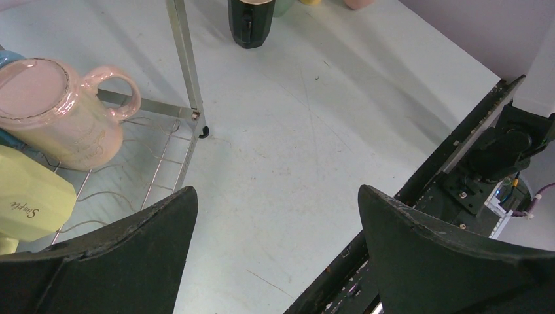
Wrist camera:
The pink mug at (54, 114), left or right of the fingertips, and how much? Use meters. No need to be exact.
0.21 meters left
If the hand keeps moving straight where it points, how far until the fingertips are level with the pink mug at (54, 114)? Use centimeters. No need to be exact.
approximately 12 centimeters
